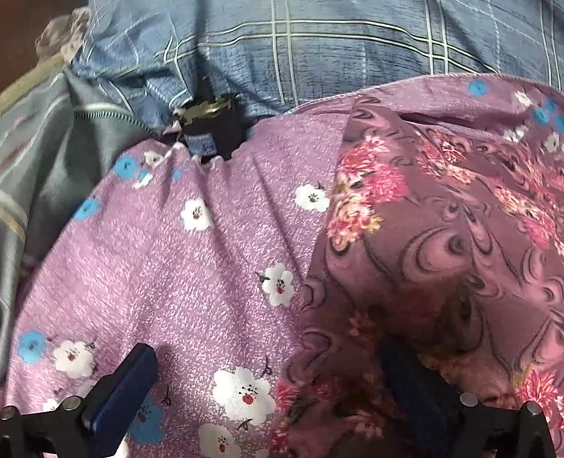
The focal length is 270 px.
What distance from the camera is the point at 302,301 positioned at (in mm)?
125

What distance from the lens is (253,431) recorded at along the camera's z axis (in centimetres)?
9.0

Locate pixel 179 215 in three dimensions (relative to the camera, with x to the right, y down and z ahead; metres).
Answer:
(-0.062, -0.009, 0.163)

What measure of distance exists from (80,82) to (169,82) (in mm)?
131

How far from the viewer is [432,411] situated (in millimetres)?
62

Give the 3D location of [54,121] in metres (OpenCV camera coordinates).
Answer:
(-0.200, -0.108, 0.175)

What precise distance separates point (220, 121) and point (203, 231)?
0.147 m

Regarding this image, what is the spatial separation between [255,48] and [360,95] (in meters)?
0.108

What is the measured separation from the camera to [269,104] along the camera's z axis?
10.49 inches

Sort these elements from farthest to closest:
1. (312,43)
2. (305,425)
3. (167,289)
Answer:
1. (312,43)
2. (167,289)
3. (305,425)

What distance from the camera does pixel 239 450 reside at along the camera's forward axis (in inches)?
3.31

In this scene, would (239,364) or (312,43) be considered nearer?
(239,364)

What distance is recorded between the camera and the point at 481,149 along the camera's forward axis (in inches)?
7.56

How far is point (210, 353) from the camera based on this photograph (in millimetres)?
113

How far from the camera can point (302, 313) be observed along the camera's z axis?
4.77 inches

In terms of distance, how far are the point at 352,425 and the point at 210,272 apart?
98 mm

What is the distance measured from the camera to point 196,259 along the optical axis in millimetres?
143

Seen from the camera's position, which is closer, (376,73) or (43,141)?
(43,141)

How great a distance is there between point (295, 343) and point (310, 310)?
0.016m

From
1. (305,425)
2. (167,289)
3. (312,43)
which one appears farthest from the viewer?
(312,43)

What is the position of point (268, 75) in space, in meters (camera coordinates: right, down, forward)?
(-0.011, -0.151, 0.245)

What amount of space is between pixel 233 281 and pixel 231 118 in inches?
7.23

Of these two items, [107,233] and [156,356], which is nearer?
[156,356]
